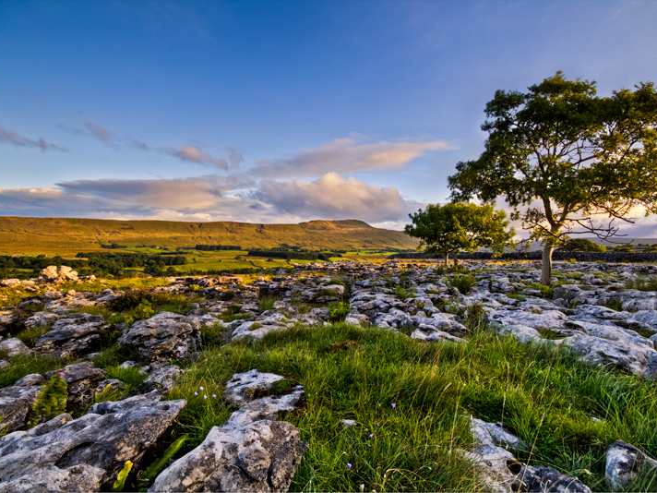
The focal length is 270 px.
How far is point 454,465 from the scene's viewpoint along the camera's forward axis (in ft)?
8.30

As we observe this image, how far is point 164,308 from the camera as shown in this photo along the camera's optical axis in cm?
1384

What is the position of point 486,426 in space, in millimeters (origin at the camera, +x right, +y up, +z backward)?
(2067, -2349, -3325)

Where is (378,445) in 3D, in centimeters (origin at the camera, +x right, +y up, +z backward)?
(57, -220, -289)

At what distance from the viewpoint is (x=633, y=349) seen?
5.09 m

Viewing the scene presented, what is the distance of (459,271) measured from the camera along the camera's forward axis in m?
26.4

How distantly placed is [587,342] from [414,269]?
28.8 meters

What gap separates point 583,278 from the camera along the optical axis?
17.2m

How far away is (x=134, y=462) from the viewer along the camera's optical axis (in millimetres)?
2786

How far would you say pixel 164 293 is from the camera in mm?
16806

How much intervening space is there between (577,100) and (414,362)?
1774 centimetres

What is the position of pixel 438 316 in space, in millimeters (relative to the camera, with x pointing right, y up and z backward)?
(3822, -2412, -8891)

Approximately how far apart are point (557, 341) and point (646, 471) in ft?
12.2

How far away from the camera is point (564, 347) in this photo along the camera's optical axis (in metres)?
5.43

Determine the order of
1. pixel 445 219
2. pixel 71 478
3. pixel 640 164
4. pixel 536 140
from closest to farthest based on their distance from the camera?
1. pixel 71 478
2. pixel 640 164
3. pixel 536 140
4. pixel 445 219

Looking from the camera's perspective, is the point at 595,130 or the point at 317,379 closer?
the point at 317,379

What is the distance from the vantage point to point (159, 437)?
10.2 ft

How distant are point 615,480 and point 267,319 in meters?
8.51

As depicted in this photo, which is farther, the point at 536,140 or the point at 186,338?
the point at 536,140

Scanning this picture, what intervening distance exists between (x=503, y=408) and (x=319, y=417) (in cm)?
244

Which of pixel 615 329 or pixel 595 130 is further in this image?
pixel 595 130

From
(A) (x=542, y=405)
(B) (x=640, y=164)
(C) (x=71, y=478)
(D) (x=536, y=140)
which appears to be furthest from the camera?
(D) (x=536, y=140)

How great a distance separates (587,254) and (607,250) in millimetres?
12729
